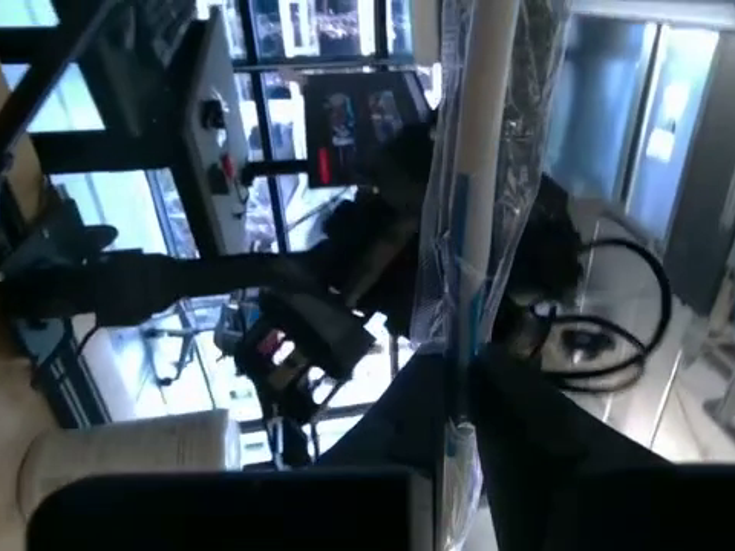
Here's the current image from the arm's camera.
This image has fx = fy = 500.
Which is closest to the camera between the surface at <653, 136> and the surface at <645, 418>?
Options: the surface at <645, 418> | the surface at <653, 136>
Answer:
the surface at <653, 136>
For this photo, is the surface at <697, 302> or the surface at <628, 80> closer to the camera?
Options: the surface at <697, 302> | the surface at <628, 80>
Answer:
the surface at <697, 302>
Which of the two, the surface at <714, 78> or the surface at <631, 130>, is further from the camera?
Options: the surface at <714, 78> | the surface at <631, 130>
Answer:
the surface at <631, 130>
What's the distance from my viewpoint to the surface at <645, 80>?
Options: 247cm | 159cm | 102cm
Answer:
247cm
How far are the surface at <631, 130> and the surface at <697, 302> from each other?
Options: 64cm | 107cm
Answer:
107cm
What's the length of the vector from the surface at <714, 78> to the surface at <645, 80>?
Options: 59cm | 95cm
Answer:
59cm
